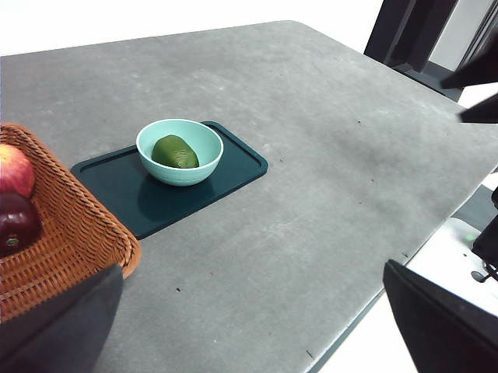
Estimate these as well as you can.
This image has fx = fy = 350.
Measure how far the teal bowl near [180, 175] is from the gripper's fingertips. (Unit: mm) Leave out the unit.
379
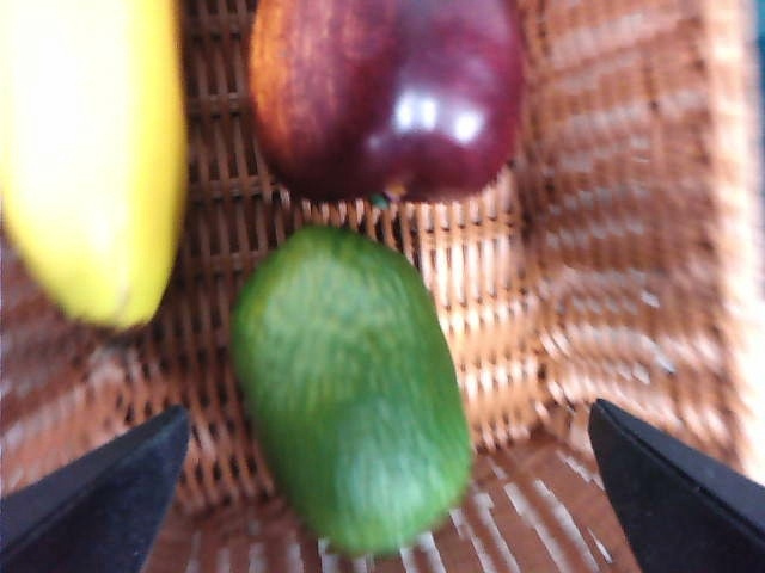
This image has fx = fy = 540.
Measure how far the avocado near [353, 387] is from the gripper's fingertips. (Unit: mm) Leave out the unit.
13
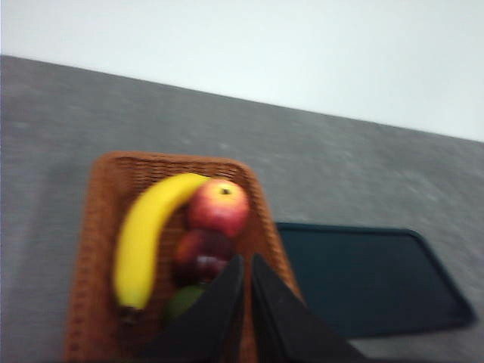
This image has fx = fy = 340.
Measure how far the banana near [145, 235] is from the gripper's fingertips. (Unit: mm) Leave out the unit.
246
